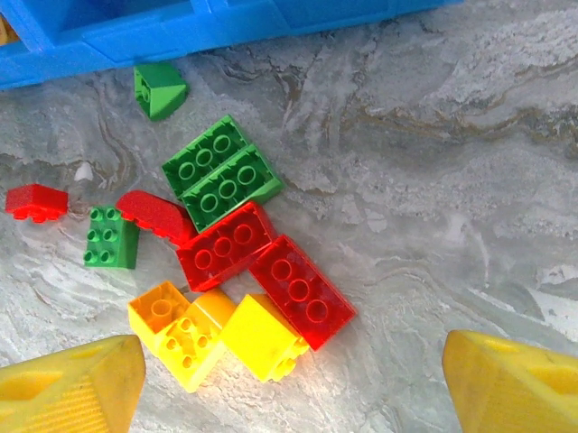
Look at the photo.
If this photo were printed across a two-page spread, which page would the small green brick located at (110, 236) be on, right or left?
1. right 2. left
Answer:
2.
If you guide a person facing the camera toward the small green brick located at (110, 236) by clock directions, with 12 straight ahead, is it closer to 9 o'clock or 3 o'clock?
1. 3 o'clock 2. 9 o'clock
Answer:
1.
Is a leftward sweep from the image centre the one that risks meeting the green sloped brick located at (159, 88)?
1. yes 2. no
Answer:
1.
